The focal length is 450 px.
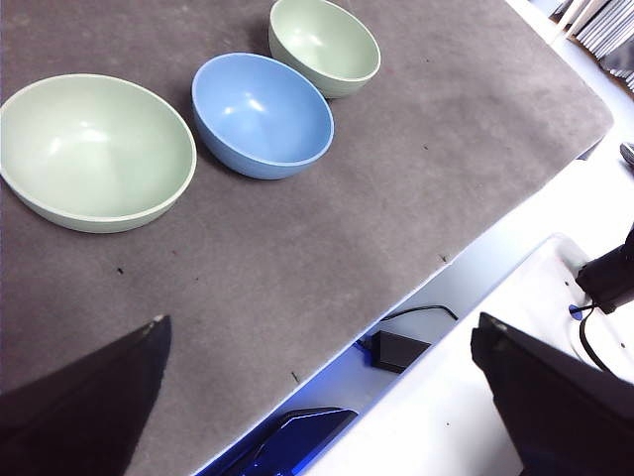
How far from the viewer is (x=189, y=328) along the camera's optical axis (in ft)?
1.139

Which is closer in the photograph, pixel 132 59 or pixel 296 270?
pixel 296 270

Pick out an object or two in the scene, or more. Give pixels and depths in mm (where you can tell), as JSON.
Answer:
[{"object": "black adapter", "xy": [401, 349]}, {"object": "blue bowl", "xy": [260, 113], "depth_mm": 478}]

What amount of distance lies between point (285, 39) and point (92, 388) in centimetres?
55.0

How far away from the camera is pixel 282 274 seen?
0.405m

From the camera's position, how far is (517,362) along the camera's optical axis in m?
0.095

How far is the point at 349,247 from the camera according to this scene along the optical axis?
0.450 metres

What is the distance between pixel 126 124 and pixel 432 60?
0.492 meters

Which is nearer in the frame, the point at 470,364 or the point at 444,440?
the point at 444,440

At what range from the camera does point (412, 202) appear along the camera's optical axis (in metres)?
0.520

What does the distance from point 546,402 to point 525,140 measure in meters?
0.683

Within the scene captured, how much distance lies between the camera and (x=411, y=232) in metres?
0.495

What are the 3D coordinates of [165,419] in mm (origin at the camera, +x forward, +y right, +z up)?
(78, -27, -31)

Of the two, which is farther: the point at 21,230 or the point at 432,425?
the point at 21,230

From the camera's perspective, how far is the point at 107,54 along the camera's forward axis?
452 millimetres

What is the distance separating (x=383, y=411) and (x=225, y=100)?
330mm

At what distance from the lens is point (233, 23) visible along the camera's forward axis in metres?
0.555

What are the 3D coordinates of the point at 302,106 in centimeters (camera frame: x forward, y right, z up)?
(47.3, -2.3, 13.9)
